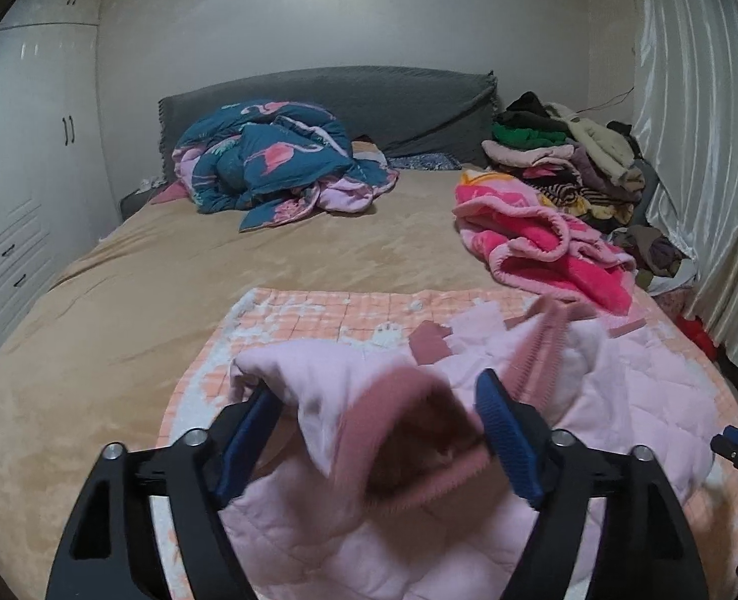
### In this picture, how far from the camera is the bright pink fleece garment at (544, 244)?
It's 60.6 centimetres away.

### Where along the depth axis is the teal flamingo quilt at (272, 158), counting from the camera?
I'd estimate 92.7 centimetres.

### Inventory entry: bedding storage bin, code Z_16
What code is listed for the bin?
The bin's code is Z_16.

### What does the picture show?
Two dark gripper arms with blue tips are handling a pale pink quilted garment on a bed, with bedding and piles of clothes behind it.

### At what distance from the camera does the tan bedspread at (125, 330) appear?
The depth is 51.8 centimetres.

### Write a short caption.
A pair of grippers handles pink quilted clothing on a bed.

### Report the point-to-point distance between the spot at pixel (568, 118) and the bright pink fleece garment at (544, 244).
~144.2 centimetres

